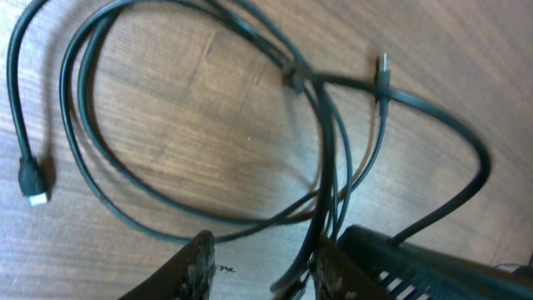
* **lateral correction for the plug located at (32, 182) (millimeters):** left by 118
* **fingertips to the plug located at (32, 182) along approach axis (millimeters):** 43
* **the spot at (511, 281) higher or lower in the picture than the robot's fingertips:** lower
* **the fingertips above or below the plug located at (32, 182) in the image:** below
